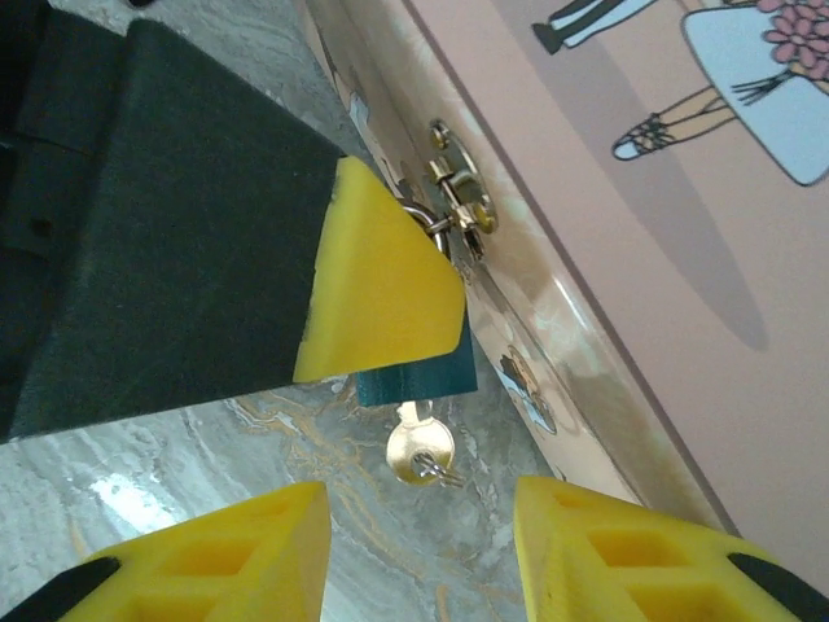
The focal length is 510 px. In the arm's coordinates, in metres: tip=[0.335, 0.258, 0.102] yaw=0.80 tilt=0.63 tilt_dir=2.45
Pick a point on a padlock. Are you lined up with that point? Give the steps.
Padlock: pixel (417, 379)
Where the gripper would land if lowered straight down: (435, 457)
Offset right in the picture ~ 0.000 m
Offset up in the picture ~ 0.023 m
Picture right, in the arm's axes = (cos(yaw), sin(yaw)) = (cos(0.80), sin(0.80)) = (0.697, 0.717)
Picture up, in the arm's axes = (-sin(yaw), cos(yaw)) = (-0.717, 0.697)
Move = offset right * picture right + offset up * picture up = 0.000 * (0.697, 0.717) + 0.023 * (-0.717, 0.697) = (-0.016, 0.016) m
Target = tip + move = (0.335, 0.258) + (-0.016, 0.016) = (0.319, 0.274) m
Distance to move = sqrt((-0.016)**2 + 0.016**2) = 0.023 m
Lined up (within 0.02 m)? 0.023 >= 0.02, so no
